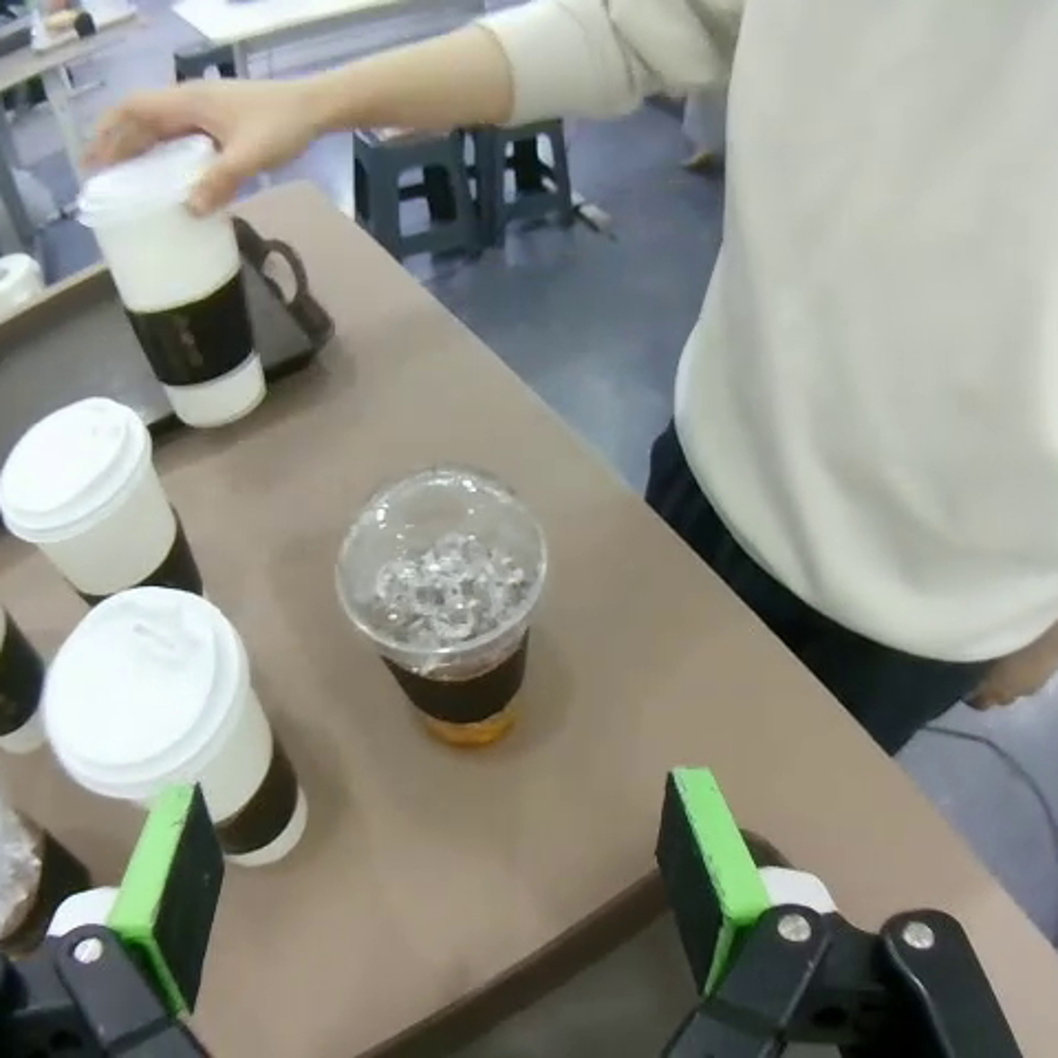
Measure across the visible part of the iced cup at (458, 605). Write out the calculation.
Actual size ≈ 8.3 cm
Opposite edges: (338, 579), (529, 621)
Apparent size = √((529 - 338)² + (621 - 579)²) = 196 px
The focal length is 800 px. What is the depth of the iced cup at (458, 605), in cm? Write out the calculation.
Distance = focal length · actual size / apparent size = 800 · 8.3 / 196 = 33.9 cm
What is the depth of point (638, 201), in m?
2.536
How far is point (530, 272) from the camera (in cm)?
225.8
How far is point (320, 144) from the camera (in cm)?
289.4
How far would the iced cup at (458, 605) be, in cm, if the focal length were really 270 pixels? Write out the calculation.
Distance = focal length · actual size / apparent size = 270 · 8.3 / 196 = 11.4 cm
